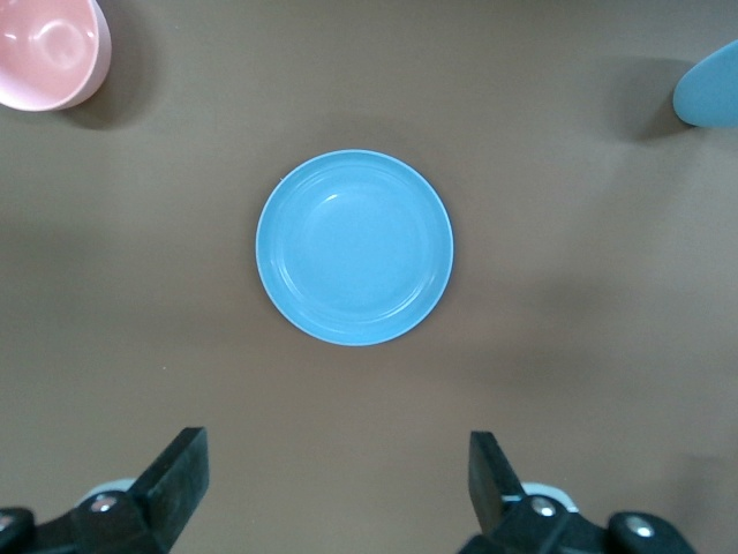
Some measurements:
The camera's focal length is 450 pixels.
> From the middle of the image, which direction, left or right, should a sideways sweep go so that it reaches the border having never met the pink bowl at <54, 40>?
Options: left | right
right
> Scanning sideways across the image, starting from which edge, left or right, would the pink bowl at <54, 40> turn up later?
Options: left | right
right
